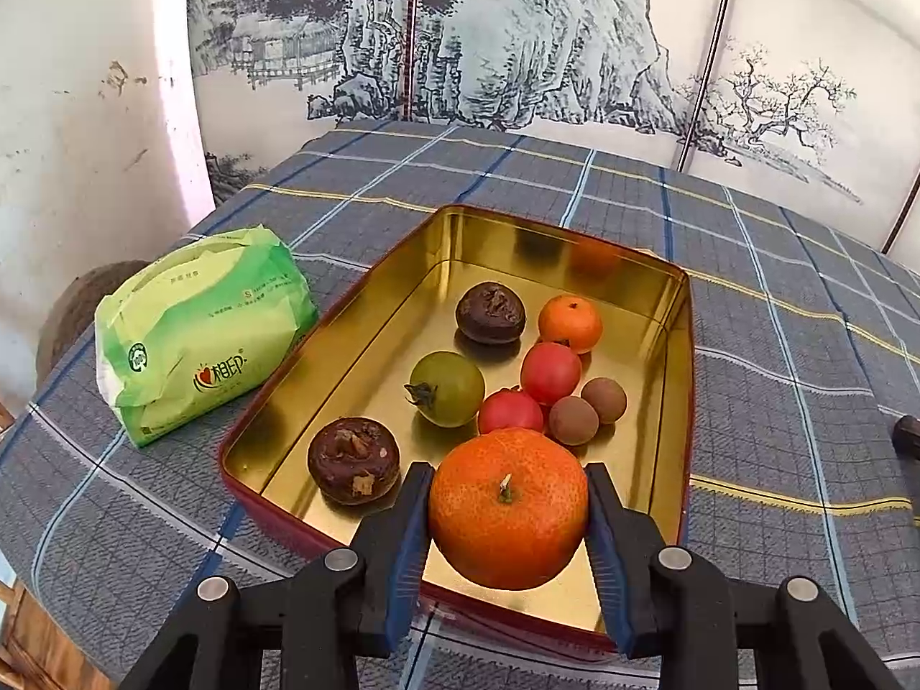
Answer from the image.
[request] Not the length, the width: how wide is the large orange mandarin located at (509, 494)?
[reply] 37 mm
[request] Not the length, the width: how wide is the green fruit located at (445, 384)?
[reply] 37 mm
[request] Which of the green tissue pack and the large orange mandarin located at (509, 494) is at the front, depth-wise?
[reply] The large orange mandarin
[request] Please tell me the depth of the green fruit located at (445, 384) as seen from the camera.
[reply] 205 mm
